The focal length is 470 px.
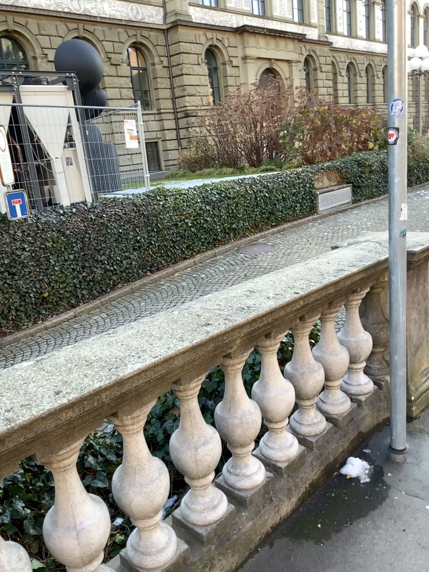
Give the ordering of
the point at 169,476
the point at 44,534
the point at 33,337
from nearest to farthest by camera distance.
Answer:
the point at 44,534, the point at 33,337, the point at 169,476

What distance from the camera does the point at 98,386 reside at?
124cm

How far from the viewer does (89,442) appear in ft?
8.23

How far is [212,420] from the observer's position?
232 centimetres

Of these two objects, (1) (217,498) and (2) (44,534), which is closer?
(2) (44,534)

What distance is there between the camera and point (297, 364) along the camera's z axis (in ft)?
7.38

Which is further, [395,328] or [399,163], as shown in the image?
[395,328]

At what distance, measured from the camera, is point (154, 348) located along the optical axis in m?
1.42

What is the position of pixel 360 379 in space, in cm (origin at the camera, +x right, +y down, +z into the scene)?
(81, 55, 261)

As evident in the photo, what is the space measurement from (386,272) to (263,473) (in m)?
1.11

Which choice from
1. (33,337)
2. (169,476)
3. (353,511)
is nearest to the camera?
(33,337)

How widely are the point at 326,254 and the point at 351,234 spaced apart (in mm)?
665

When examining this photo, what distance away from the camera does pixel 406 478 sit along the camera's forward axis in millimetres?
2326

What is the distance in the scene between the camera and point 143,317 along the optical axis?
5.54ft

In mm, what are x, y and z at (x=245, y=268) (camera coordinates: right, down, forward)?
(158, -57, 2307)

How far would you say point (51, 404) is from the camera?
115 cm

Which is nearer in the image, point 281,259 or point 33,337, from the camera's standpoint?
point 33,337

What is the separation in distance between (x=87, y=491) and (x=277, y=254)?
4.94ft

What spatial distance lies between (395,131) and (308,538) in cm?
176

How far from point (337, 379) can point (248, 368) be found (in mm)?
480

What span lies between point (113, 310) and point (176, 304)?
244 millimetres

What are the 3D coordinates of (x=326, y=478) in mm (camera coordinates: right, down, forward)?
(564, 992, 2361)

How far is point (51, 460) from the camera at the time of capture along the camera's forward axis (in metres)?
1.32
